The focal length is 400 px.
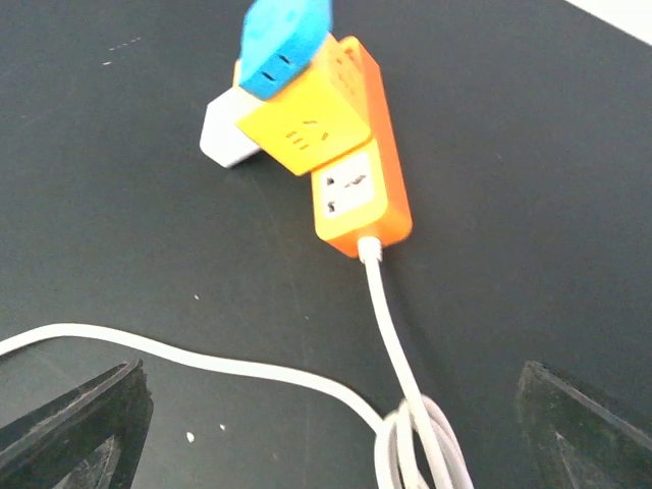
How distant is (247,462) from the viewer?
0.669 feet

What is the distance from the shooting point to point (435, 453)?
172 mm

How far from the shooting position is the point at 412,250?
0.261 meters

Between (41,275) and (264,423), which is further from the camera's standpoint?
(41,275)

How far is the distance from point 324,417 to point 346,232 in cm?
10.1

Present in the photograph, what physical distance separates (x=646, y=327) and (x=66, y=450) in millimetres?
286

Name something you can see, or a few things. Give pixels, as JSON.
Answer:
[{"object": "cable coil", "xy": [418, 448]}, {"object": "white cube", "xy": [225, 127]}]

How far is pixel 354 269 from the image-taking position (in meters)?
0.256

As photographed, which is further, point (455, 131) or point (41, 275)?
point (455, 131)

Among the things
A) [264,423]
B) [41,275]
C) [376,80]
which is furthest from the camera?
[376,80]

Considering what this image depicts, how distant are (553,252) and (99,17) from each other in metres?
0.469

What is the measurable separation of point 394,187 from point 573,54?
25.3cm

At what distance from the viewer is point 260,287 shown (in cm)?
25.1

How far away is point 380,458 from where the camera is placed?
0.609 ft

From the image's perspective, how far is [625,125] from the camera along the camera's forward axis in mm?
309

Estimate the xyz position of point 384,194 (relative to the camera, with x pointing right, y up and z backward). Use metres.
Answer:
(0.035, 0.029, -0.221)

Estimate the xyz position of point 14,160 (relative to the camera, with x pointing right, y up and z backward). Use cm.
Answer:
(-24.2, 6.7, -31.1)

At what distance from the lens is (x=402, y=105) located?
32.7 centimetres
